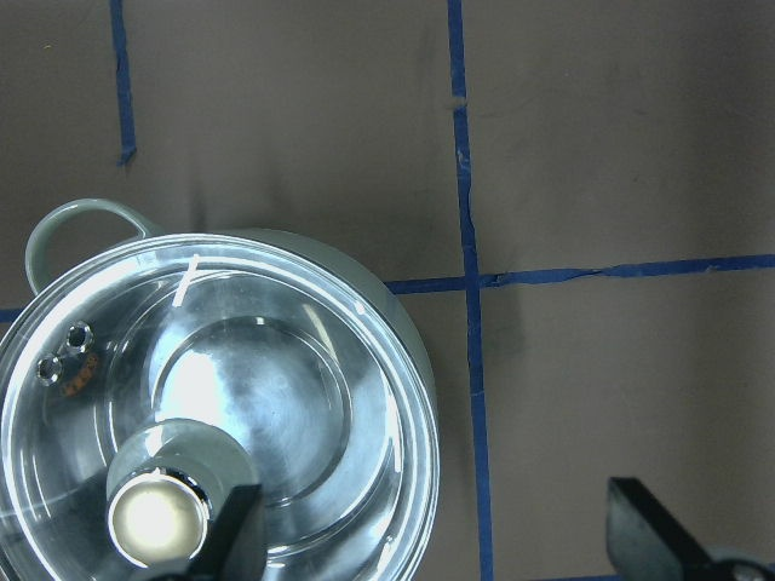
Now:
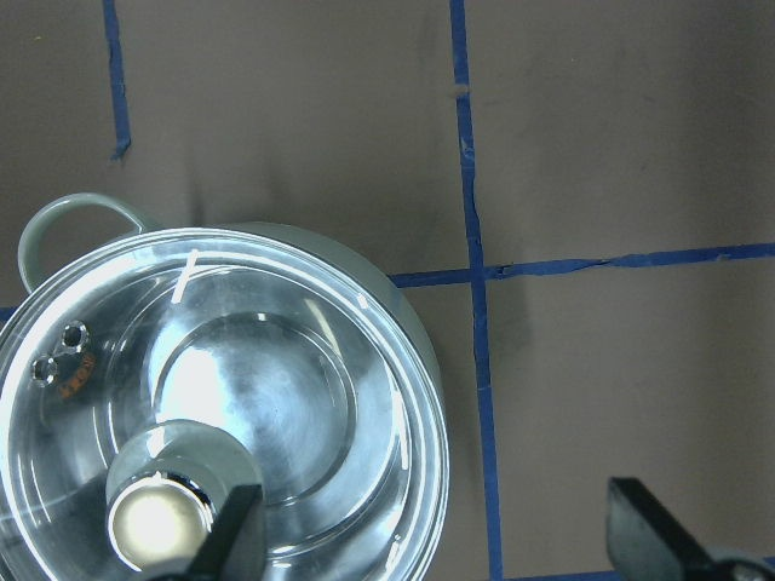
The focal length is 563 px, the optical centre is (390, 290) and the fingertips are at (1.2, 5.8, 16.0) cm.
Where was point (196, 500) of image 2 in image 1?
[193, 495]
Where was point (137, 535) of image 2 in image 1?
[136, 529]
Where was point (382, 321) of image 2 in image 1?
[376, 326]
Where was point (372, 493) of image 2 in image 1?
[366, 494]
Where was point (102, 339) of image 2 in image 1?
[104, 340]
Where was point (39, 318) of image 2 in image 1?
[44, 320]
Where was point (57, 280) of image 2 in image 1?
[62, 282]
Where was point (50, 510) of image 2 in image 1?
[51, 507]
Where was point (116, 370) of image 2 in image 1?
[118, 371]
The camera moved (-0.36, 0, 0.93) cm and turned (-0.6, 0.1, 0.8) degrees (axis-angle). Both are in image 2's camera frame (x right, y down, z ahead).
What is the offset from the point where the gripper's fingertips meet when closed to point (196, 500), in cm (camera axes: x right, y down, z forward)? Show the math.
Same point in image 1: (193, 495)
Lens distortion: small
Without the rotation = (193, 495) rotated by (0.6, -0.1, -0.8) degrees = (195, 491)
Parallax in y = 491 - 500 = -9 px, too small to triangulate
Depth: about 22.3 cm
Right of the camera = (x - centre x) * depth / focal length = (196 - 390) * 22.3 / 563 = -7.7 cm
Down from the camera = (y - centre y) * depth / focal length = (500 - 290) * 22.3 / 563 = 8.3 cm
Offset = (right, down, depth) - fingertips = (-7.7, 8.3, 22.3) - (1.2, 5.8, 16.0) = (-8.9, 2.5, 6.3) cm
Between the fingers? no
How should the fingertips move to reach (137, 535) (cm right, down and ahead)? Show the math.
Same point in image 1: (136, 529)
Lens distortion: small
Without the rotation = (136, 529) rotated by (0.6, -0.1, -0.8) degrees = (139, 526)
Parallax in y = 526 - 535 = -9 px, too small to triangulate
Depth: about 22.2 cm
Right of the camera = (x - centre x) * depth / focal length = (137 - 390) * 22.2 / 563 = -10.0 cm
Down from the camera = (y - centre y) * depth / focal length = (535 - 290) * 22.2 / 563 = 9.7 cm
Offset = (right, down, depth) - fingertips = (-10.0, 9.7, 22.2) - (1.2, 5.8, 16.0) = (-11.2, 3.9, 6.2) cm
Between the fingers? no
